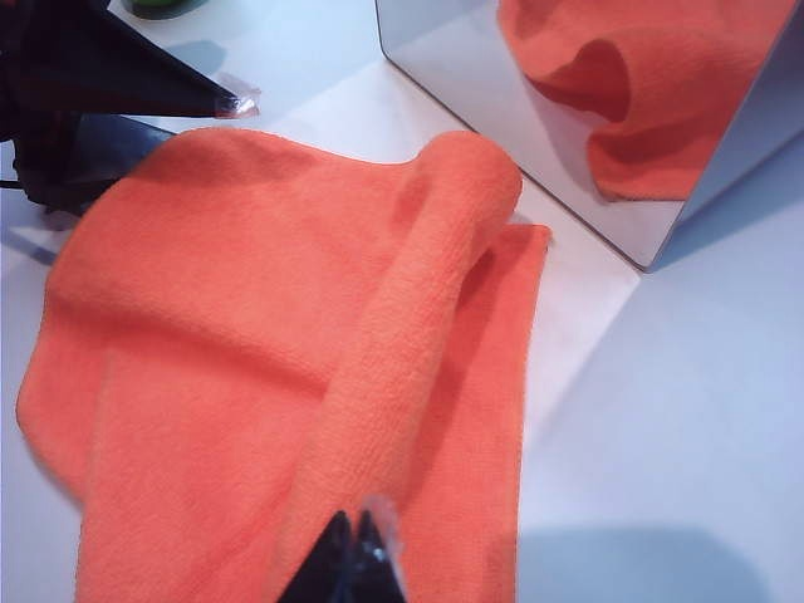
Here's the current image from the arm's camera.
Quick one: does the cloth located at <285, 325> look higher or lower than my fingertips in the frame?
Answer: Higher
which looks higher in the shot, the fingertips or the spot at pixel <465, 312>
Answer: The spot at pixel <465, 312>
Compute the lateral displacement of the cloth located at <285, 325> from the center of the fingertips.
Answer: Left by 4.7 centimetres
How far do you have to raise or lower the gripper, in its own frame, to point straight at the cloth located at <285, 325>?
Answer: Down by 5.7 centimetres
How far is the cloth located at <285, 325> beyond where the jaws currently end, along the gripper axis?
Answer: 14.1 centimetres
